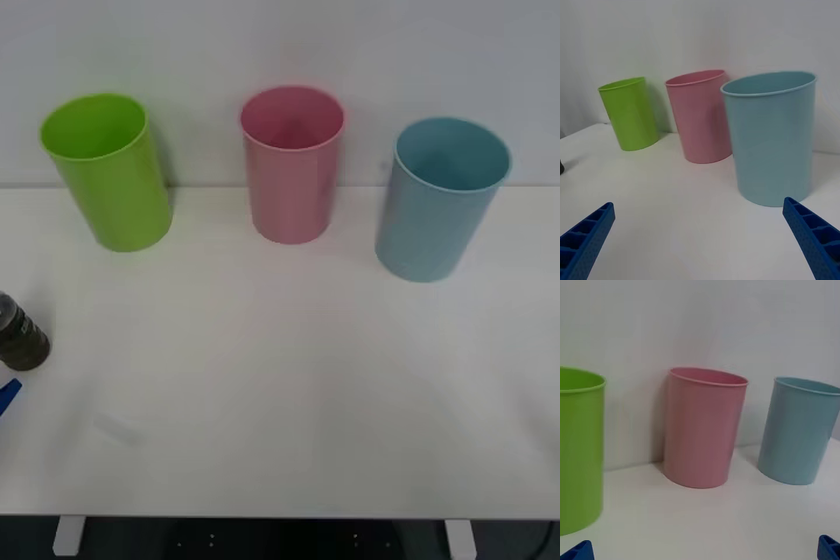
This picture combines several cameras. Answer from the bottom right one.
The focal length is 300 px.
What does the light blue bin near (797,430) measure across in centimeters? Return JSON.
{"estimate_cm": 14.5}
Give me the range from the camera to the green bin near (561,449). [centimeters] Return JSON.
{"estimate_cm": 38.7}
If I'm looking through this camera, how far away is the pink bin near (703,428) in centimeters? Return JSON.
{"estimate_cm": 56.3}
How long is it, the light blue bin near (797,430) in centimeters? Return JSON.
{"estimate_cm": 26.7}
